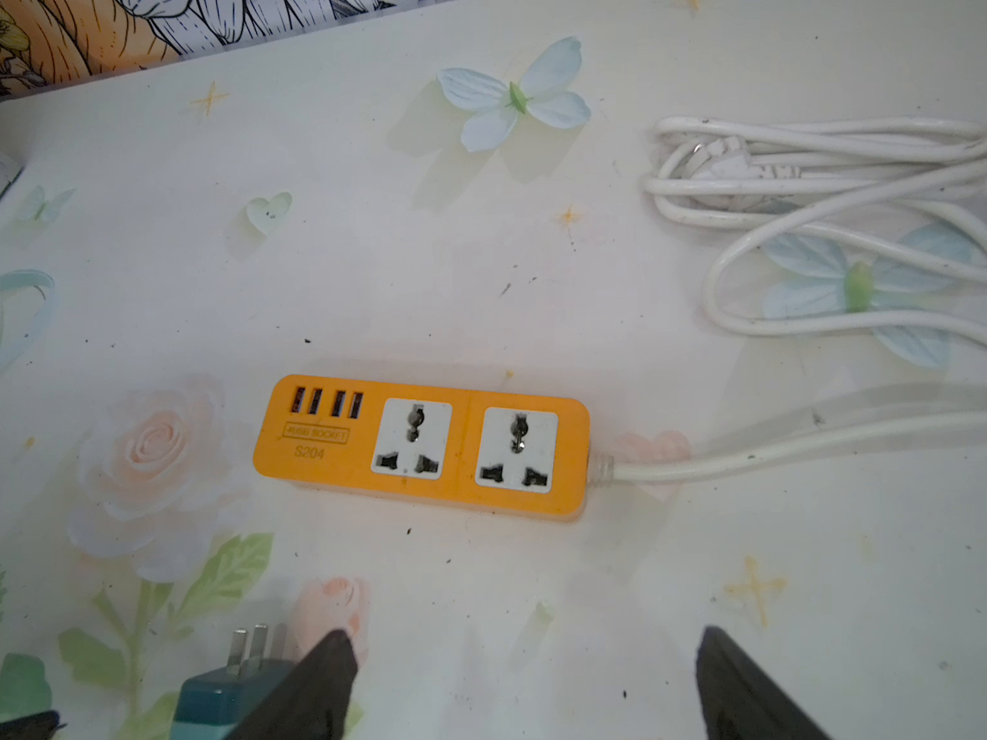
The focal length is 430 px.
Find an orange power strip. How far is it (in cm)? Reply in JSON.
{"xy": [434, 443], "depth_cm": 19.7}
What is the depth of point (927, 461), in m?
0.197
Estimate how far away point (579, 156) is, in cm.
27.9
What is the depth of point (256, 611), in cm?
21.5
